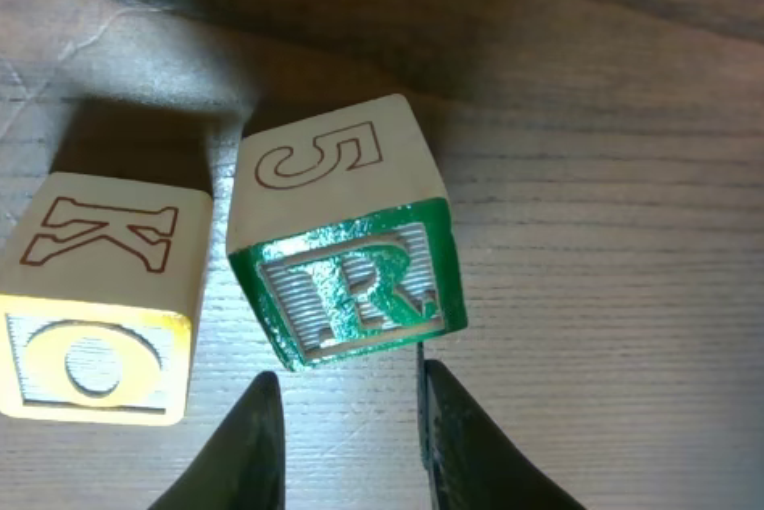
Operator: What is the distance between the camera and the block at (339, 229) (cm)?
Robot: roughly 6.9 centimetres
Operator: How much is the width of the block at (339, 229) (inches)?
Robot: roughly 1.2 inches
